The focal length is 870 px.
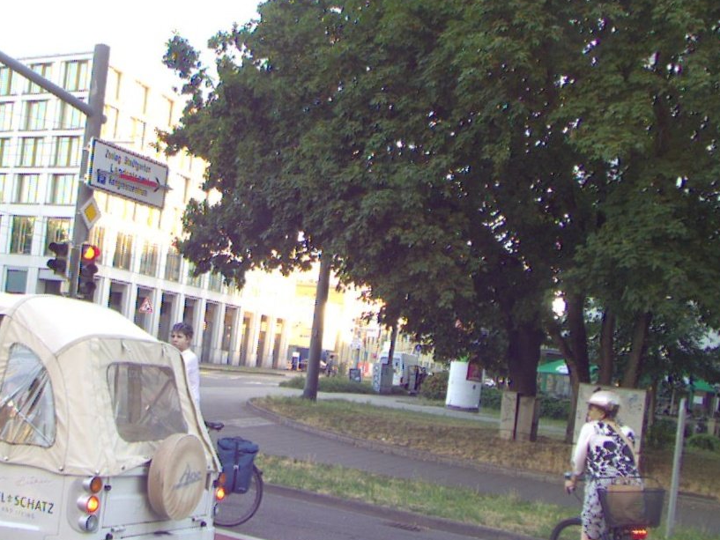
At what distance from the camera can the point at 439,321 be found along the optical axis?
68.7 ft

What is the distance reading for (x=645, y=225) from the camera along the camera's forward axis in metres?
13.4

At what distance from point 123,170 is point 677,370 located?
26891 mm

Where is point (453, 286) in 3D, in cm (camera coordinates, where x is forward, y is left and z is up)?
(1469, -147, -29)

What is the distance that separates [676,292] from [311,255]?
7449 mm

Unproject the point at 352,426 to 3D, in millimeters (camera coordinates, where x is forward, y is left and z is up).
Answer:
(20004, 201, -3458)

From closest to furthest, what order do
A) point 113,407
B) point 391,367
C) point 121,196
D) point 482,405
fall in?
1. point 113,407
2. point 121,196
3. point 482,405
4. point 391,367

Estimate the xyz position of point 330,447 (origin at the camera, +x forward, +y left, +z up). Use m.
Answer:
(17.08, 0.59, -3.35)

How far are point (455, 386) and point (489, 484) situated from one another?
2325 cm

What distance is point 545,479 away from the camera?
1568 cm

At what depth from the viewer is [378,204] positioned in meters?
13.9

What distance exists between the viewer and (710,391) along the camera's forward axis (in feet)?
132

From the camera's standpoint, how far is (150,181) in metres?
15.1

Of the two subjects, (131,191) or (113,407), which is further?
(131,191)

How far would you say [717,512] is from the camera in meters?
14.6

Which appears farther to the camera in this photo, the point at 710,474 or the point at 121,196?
the point at 710,474

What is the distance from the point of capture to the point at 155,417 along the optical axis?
16.0ft

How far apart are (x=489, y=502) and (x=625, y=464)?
605 centimetres

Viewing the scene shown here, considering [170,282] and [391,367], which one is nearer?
[391,367]

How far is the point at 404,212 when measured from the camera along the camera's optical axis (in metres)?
14.4

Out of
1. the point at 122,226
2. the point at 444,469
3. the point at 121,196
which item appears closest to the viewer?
the point at 121,196

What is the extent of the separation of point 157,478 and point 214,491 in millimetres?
735

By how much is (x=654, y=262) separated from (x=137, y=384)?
980 cm
